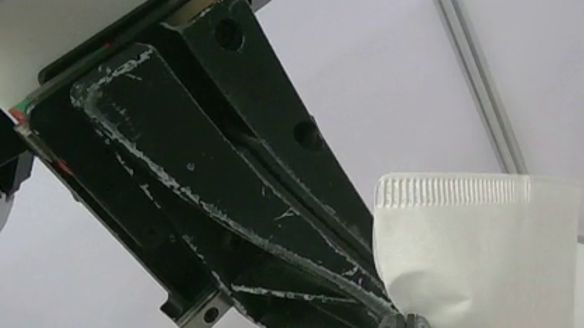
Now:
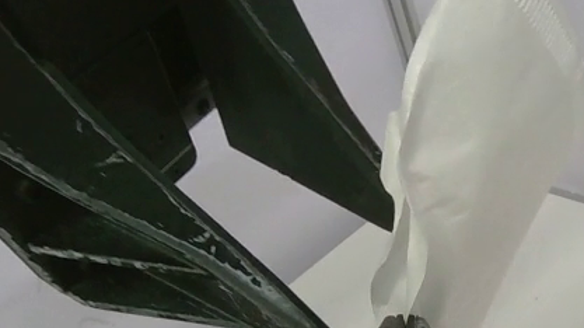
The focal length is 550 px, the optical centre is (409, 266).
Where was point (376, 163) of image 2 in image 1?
moved
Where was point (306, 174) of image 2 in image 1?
moved
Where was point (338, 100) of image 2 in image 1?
moved
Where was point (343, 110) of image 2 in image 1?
moved
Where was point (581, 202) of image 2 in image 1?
out of view
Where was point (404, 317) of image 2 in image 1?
on the gripper
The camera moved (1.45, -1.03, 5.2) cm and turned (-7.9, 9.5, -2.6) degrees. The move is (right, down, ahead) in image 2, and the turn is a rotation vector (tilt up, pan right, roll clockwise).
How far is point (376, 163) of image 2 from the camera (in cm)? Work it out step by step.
In image 1: it moved, so can't triangulate
Estimated depth ≈ 15.7 cm
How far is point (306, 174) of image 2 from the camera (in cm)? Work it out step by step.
In image 1: it moved, so can't triangulate
Estimated depth ≈ 17.5 cm
